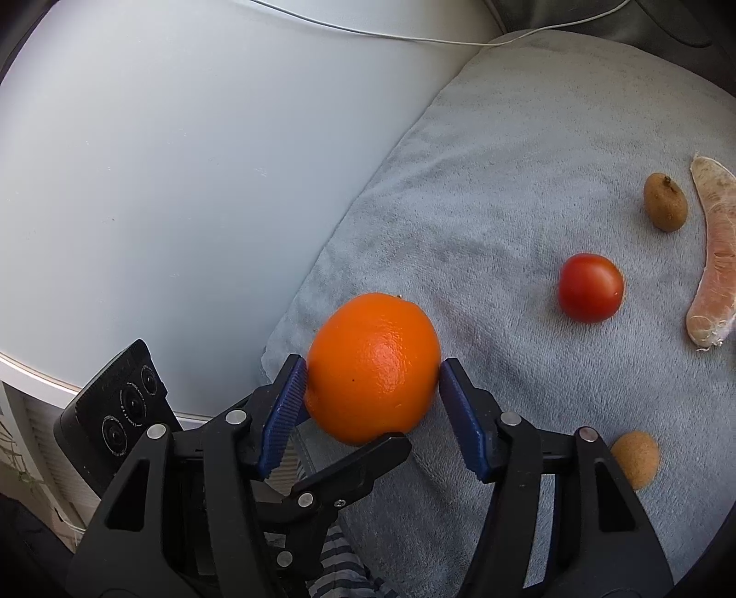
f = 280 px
In the depth comparison of point (510, 396) and point (462, 409), the closer one is point (462, 409).
From the viewpoint of this photo, point (563, 396) is 99 mm away.
From the look of it, point (163, 227) is 174 mm from the camera.
Of the pair point (548, 191) and point (394, 148), the one farther out is point (394, 148).
